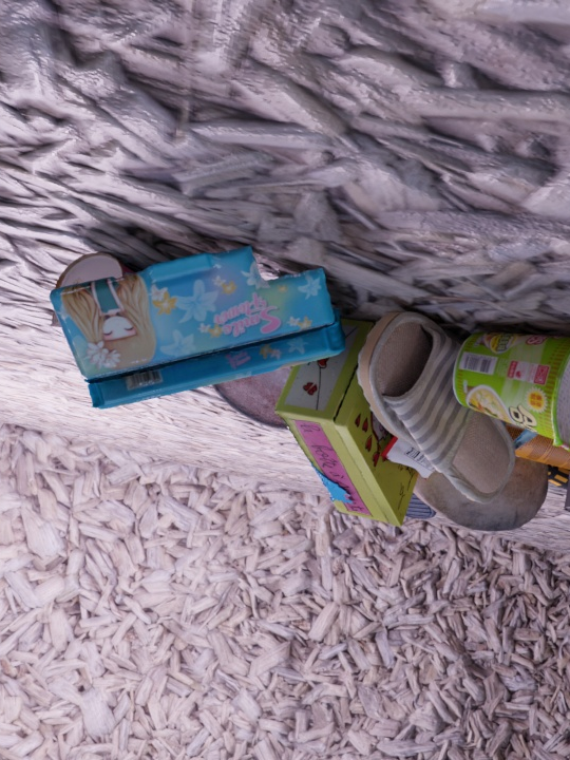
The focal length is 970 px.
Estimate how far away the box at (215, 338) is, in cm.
83.5
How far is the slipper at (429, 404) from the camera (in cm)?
90.8
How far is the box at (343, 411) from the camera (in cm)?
98.1
